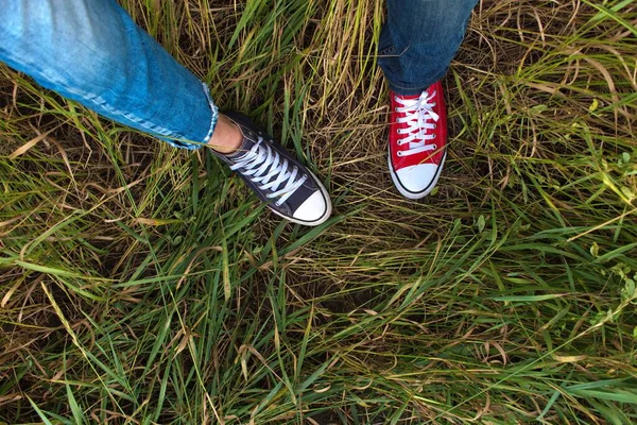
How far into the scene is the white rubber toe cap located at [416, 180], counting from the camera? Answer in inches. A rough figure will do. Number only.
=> 47
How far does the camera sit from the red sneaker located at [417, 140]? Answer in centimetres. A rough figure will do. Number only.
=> 120
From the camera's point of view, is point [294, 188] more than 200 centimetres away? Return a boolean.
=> False
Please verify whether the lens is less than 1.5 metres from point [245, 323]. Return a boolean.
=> True
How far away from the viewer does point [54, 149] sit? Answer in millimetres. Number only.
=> 1198
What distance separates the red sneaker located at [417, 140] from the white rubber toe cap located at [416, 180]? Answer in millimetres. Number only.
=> 78
